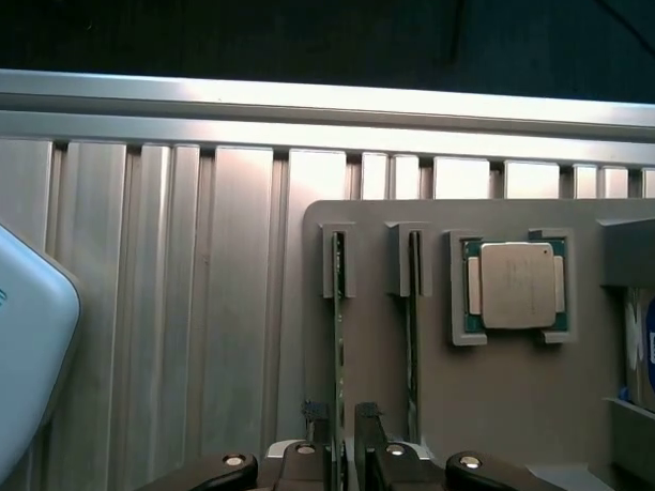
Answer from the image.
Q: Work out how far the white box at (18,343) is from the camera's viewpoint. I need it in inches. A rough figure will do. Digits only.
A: 7
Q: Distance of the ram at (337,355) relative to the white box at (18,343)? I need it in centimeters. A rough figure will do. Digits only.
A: 14
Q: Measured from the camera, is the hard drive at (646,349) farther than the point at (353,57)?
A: no
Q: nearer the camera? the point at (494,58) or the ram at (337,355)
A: ram at (337,355)
